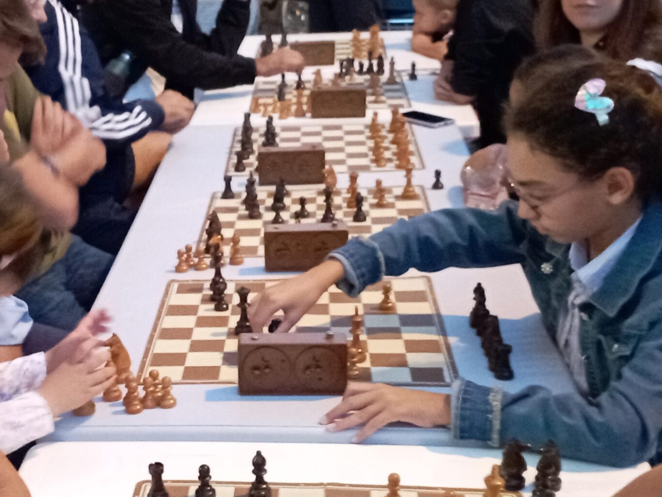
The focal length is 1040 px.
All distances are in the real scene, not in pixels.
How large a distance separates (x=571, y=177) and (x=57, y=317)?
4.97ft

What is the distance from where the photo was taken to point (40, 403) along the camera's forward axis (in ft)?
6.35

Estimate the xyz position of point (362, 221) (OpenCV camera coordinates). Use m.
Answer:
(0.09, -0.08, 2.98)

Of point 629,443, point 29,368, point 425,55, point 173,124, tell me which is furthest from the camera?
point 425,55

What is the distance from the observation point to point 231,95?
4547 millimetres

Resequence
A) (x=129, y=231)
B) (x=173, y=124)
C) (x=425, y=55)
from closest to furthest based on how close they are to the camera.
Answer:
(x=129, y=231) < (x=173, y=124) < (x=425, y=55)

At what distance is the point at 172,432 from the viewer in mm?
1963

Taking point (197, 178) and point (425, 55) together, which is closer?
point (197, 178)

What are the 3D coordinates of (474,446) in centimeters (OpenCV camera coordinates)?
(27, 37, 195)

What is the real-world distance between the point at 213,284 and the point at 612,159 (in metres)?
0.98

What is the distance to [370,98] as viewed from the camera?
4328 mm

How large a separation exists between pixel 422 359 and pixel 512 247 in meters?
0.50

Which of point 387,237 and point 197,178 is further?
point 197,178

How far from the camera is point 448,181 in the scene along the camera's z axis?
3.34 metres

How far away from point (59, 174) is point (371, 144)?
1.13 metres

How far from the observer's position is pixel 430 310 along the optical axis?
2.47 meters

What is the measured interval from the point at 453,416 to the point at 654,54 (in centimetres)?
89

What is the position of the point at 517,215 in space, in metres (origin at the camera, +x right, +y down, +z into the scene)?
(0.43, -0.08, 2.46)

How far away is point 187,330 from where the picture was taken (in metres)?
2.37

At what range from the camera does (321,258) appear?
8.71 ft

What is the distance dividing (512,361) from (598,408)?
371 mm

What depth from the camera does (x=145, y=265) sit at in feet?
8.88
